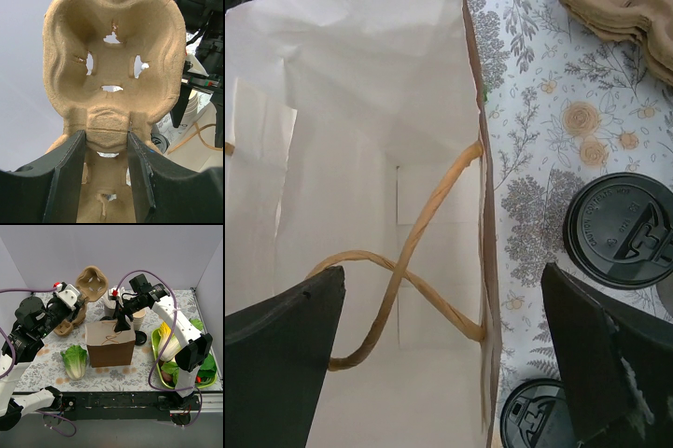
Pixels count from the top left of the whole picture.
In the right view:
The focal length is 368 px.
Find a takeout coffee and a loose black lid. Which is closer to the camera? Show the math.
Takeout coffee: pixel (625, 229), depth ≈ 27.1 cm
Loose black lid: pixel (538, 420), depth ≈ 35.4 cm
Comparison: 27.1 < 35.4
Answer: takeout coffee
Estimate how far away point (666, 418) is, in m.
0.067
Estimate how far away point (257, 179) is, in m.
0.187
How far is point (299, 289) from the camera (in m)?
0.114
